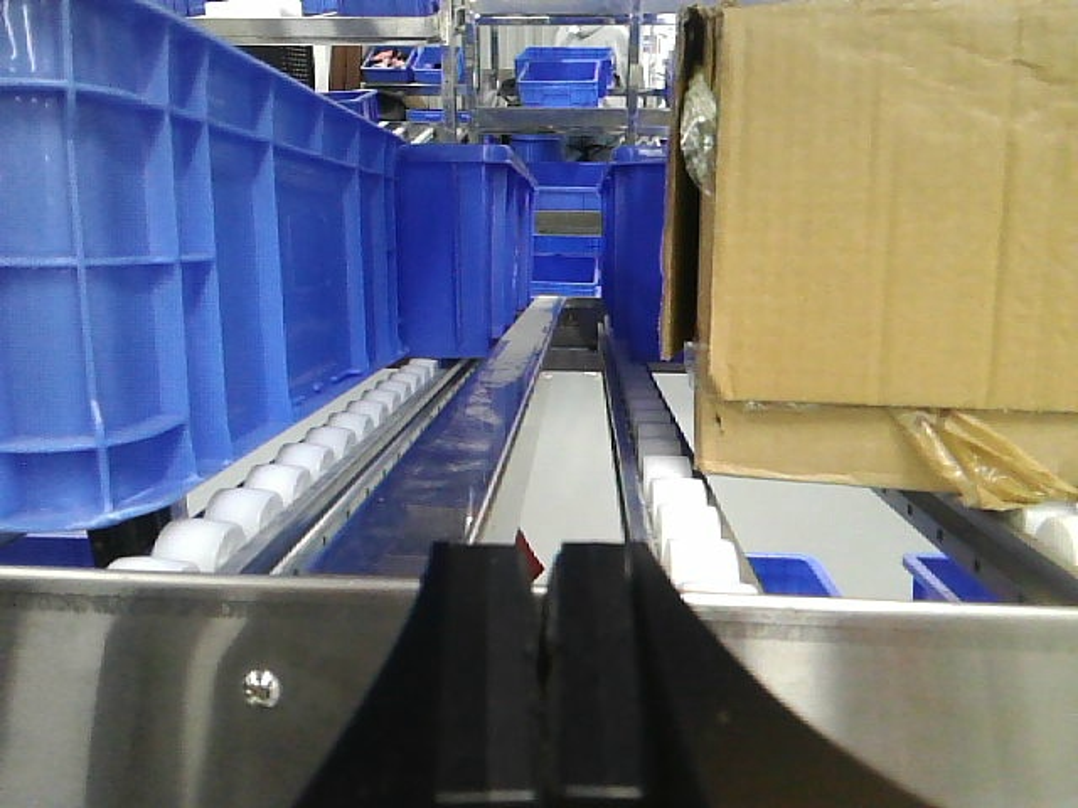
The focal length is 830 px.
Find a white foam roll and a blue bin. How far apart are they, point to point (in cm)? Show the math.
White foam roll: pixel (204, 542), depth ≈ 27.3 cm
Blue bin: pixel (462, 194), depth ≈ 65.4 cm
Gap across the image ≈ 20.4 cm
Depth gap = 65.4 − 27.3 = 38.1 cm
Total distance = √(gap across the image² + depth gap²) = √(20.4² + 38.1²) = 43.2 cm
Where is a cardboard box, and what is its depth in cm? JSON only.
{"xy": [878, 260], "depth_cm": 31.5}
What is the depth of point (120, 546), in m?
0.275
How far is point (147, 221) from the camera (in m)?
0.276
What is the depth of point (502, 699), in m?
0.078
